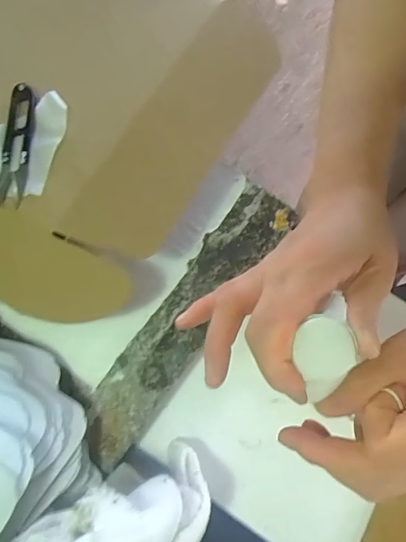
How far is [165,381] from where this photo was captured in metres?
0.397

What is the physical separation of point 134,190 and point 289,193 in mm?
1068

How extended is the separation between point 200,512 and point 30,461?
13.8 cm

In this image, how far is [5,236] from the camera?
34.2 cm

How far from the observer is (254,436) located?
16.28 inches

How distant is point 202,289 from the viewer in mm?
414

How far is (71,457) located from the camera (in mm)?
349

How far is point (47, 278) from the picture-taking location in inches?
13.68

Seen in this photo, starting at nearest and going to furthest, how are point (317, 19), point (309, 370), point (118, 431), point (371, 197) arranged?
point (309, 370) < point (371, 197) < point (118, 431) < point (317, 19)

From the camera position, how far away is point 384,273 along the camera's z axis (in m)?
0.232

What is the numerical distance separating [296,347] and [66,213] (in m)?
0.215

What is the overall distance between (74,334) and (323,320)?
0.885ft

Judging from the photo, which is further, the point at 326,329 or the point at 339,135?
the point at 339,135

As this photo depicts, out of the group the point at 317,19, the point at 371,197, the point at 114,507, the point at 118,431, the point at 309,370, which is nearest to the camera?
the point at 309,370

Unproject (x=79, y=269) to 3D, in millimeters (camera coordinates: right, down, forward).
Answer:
(-100, -1, 346)

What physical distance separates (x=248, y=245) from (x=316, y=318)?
0.719 feet

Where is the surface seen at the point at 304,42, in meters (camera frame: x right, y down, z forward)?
(0.326, -0.733, 1.389)

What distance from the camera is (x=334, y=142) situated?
0.266 m

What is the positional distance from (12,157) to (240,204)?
0.687 feet

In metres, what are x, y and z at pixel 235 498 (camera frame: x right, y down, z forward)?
(0.030, 0.212, 0.400)

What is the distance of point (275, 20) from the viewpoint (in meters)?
1.473

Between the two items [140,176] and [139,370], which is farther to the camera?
[139,370]

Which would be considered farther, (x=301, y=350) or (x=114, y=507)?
(x=114, y=507)
